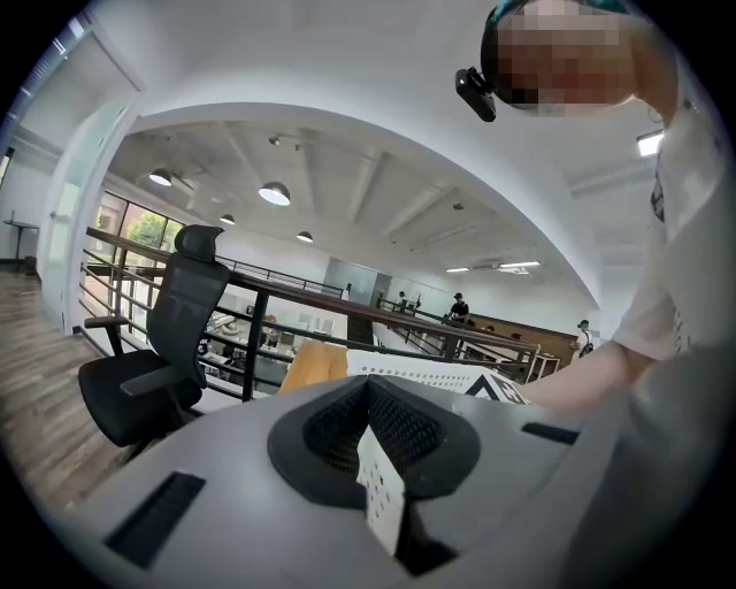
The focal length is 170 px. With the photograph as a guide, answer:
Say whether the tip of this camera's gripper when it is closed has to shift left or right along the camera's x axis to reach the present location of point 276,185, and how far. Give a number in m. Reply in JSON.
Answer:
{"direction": "left", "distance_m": 1.363}

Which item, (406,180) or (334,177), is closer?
(406,180)

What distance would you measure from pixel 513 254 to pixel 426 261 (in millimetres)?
3336

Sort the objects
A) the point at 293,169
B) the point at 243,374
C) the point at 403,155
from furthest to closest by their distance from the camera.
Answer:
1. the point at 293,169
2. the point at 403,155
3. the point at 243,374

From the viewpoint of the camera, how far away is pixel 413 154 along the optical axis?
3.492ft

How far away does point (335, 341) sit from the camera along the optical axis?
0.980 metres

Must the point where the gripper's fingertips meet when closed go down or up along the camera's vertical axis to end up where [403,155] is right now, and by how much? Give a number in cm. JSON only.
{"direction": "up", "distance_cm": 108.5}

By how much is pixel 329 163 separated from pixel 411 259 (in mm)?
4768

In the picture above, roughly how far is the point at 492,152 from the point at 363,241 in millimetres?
5730

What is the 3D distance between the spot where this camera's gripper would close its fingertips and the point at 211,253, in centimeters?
89.5

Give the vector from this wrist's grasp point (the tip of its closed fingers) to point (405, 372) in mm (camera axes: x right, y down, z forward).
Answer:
(66, 97, 193)

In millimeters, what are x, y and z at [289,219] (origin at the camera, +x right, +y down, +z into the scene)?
(-2893, -2742, 5987)

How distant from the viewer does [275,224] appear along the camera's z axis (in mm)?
5933

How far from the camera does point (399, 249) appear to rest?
22.846 feet

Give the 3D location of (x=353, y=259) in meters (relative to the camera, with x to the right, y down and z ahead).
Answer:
(-0.476, -1.254, 6.671)

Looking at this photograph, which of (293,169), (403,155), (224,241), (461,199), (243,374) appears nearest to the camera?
(243,374)

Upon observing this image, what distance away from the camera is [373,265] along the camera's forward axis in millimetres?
6804

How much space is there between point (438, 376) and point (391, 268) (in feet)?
22.165

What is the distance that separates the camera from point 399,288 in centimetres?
692.3

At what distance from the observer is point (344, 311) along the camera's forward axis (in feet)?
3.155

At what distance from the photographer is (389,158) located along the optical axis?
2879 mm

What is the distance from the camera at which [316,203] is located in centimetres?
527.9

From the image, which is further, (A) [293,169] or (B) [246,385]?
(A) [293,169]

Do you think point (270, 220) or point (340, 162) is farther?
point (270, 220)

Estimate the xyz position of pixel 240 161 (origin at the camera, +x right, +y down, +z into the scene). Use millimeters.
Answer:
(-3184, -3321, 3236)

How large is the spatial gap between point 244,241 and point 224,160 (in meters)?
3.270

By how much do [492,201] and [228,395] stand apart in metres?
2.477
